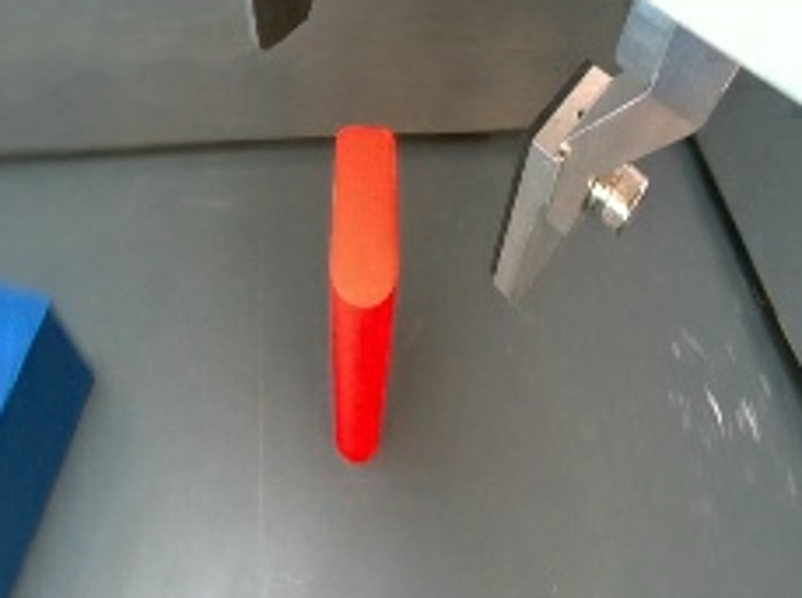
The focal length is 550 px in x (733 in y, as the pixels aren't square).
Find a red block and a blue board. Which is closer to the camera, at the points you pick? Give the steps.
Red block: at (365, 211), depth ≈ 16.9 cm
Blue board: at (8, 389), depth ≈ 19.3 cm
Compare the depths: 16.9 < 19.3
Closer: red block
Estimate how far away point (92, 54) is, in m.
0.29
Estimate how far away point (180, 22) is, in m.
0.29
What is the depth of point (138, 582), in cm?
21.3
